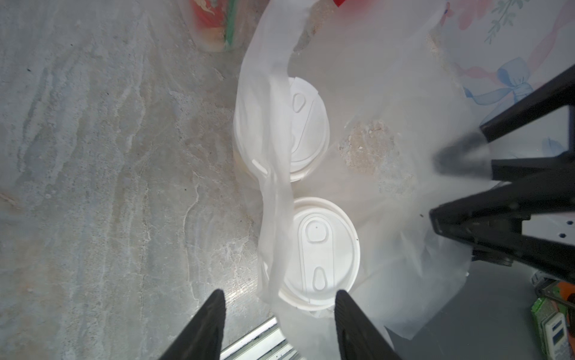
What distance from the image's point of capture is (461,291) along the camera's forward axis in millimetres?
457

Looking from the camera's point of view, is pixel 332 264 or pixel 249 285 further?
pixel 249 285

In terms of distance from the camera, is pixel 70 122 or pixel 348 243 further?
pixel 70 122

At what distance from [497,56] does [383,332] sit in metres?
0.660

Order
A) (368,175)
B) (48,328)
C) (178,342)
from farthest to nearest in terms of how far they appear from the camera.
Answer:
(368,175), (48,328), (178,342)

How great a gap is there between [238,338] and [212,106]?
34.5 cm

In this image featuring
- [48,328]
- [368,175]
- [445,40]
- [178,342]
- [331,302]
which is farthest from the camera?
[445,40]

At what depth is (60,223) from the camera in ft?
0.851

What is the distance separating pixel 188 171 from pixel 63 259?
183 millimetres

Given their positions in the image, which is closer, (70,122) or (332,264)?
(332,264)

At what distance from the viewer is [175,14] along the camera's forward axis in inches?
12.75

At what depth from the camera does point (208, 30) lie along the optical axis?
0.296 meters

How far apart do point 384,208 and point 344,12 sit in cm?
39.7

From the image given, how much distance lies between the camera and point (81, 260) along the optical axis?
0.263 meters

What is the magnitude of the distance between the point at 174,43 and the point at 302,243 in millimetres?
353

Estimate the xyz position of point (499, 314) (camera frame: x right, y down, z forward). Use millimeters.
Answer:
(523, 296, 486)

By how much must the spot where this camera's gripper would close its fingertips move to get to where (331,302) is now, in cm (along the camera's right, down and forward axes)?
(3.8, 3.8, 6.4)

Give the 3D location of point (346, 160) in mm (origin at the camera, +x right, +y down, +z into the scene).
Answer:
(125, -42, 398)

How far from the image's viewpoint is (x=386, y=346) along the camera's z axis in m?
0.062

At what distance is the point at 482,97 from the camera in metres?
0.544

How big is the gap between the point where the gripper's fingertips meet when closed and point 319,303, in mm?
77

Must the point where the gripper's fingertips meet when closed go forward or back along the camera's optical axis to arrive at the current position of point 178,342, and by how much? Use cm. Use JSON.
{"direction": "back", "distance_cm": 3.1}

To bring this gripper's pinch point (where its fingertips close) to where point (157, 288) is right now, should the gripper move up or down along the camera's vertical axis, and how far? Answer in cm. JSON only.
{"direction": "down", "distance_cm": 8.9}

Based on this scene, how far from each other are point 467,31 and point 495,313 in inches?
26.11

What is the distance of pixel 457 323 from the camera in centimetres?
44.4

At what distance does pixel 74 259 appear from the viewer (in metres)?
0.261

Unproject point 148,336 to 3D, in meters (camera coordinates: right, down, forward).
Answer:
(-0.185, 0.197, 0.277)
